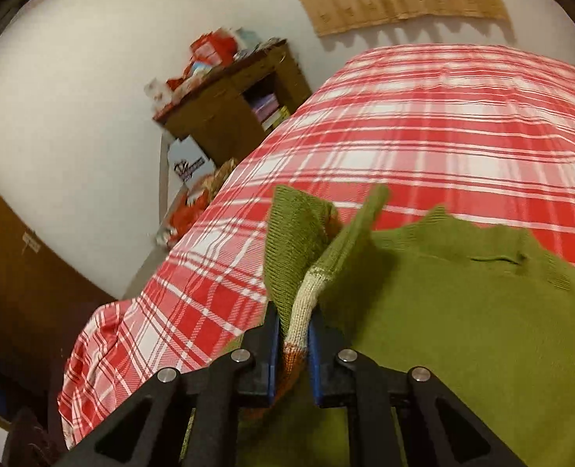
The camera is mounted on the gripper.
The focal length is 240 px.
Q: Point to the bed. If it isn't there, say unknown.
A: (405, 133)
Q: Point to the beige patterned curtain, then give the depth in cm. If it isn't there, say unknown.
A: unknown
